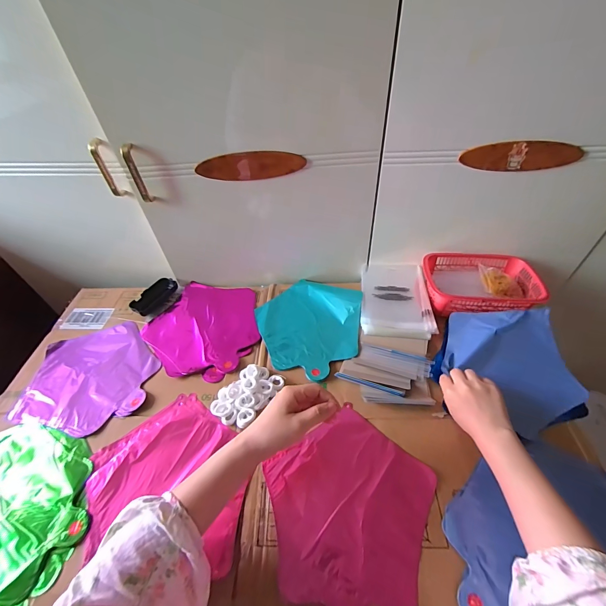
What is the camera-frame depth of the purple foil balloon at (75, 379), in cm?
58.7
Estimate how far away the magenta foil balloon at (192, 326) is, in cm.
65.8
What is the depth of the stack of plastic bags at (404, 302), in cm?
65.9
